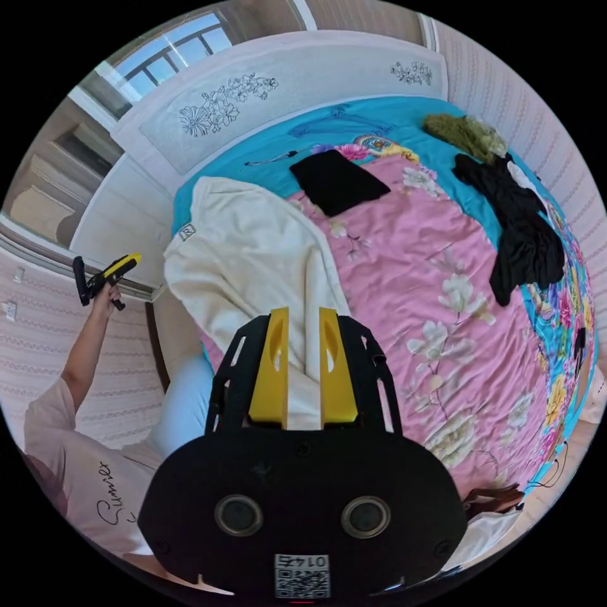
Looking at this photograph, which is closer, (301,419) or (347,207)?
(301,419)

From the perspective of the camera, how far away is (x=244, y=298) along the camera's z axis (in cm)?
35.9

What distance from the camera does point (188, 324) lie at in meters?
1.089

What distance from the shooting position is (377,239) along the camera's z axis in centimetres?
33.4

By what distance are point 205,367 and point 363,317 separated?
415 millimetres

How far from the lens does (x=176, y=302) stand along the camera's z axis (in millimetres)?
1152

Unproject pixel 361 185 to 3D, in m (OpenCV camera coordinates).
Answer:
(0.139, -0.309, 0.363)

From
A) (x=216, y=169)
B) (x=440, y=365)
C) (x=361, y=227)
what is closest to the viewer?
(x=440, y=365)

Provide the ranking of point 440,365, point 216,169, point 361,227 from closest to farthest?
point 440,365, point 361,227, point 216,169

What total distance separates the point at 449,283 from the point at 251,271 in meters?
0.418

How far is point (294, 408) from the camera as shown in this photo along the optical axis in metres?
0.300

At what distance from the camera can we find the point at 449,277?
0.944 feet

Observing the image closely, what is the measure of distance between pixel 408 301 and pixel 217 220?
49.8 centimetres

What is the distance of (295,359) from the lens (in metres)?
0.333

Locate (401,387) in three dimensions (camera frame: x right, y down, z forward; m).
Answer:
(0.181, 0.143, 0.289)

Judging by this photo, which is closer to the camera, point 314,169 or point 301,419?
point 301,419

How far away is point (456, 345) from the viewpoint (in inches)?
10.73

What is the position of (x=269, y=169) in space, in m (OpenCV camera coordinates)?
(-0.117, -0.449, 0.456)

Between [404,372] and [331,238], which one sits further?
[331,238]

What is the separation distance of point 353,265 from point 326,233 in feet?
0.318

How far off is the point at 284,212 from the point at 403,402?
48.4 cm

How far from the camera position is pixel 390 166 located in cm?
36.0

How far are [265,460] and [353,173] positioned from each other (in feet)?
1.774
